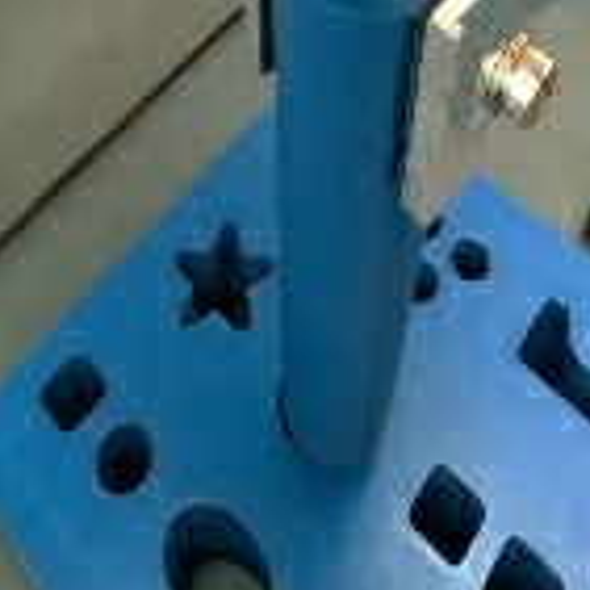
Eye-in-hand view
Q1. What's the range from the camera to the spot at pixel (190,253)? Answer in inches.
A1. 12 inches

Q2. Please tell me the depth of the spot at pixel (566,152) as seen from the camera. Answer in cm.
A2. 39 centimeters

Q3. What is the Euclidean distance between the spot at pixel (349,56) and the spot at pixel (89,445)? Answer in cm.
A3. 19 centimeters

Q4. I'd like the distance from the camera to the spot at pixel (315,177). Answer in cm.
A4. 14 centimeters

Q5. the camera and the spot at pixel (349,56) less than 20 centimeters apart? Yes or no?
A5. yes

